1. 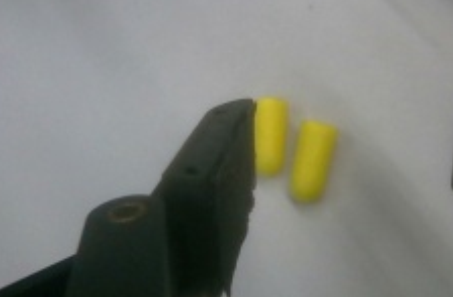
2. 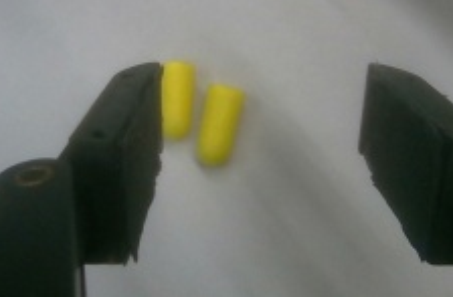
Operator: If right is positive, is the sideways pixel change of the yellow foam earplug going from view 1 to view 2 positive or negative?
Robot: negative
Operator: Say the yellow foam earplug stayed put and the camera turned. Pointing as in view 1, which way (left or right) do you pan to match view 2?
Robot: right
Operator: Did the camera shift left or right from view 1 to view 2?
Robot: right
